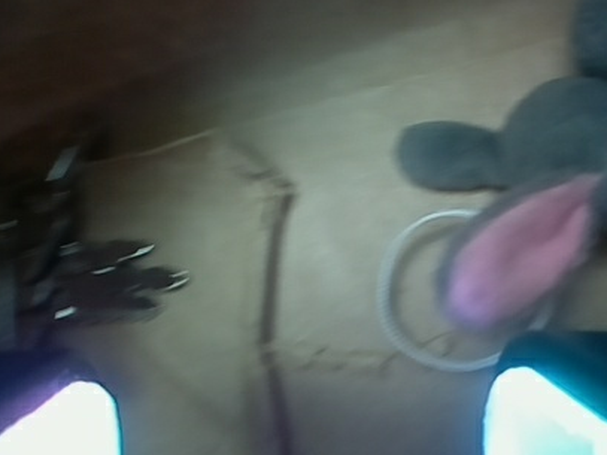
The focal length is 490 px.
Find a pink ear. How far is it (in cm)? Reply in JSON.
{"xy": [524, 254], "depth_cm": 6.9}
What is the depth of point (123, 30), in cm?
12.0
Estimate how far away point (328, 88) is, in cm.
12.2
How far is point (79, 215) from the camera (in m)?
0.140
